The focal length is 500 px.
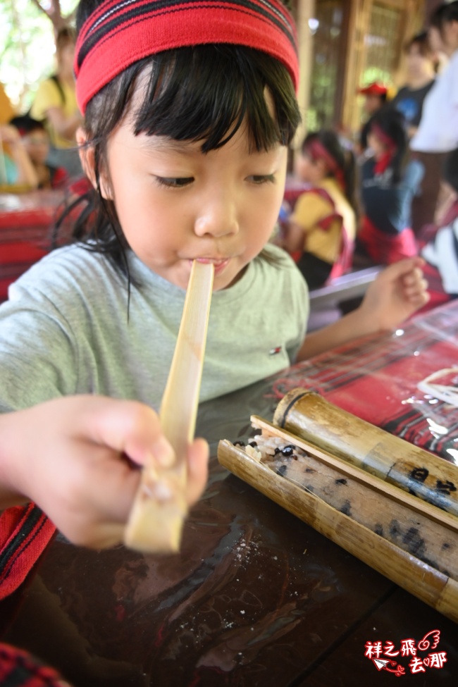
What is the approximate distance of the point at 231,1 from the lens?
59cm

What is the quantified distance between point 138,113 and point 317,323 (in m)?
1.57

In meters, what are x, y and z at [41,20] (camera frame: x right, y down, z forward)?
(-1.48, -2.57, 3.97)

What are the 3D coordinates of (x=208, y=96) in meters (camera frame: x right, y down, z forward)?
(-0.02, -0.28, 0.57)

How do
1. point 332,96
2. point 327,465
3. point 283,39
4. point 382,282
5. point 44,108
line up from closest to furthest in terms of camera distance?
point 327,465 < point 283,39 < point 382,282 < point 44,108 < point 332,96

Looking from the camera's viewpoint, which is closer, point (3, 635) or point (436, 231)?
point (3, 635)

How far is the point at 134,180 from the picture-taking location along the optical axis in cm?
63

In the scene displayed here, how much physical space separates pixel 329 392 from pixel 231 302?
304mm

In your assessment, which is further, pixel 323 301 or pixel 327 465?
pixel 323 301

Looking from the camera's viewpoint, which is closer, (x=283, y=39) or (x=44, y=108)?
(x=283, y=39)

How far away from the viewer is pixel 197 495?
0.31 meters

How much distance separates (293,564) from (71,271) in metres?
0.58

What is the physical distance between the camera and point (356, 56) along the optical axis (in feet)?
17.3

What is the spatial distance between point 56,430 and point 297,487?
26 cm

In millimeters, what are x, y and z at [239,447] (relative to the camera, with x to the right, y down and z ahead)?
(13, 120, 578)

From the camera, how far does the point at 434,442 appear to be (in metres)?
0.65

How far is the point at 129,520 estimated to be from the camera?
0.28m

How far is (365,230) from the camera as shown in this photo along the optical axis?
308 cm

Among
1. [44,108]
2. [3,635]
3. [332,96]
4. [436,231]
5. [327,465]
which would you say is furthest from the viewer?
[332,96]

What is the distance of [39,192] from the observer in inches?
97.5

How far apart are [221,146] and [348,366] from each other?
1.52 feet

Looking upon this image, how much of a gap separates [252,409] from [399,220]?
8.80 feet

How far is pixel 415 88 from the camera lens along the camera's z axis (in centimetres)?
326
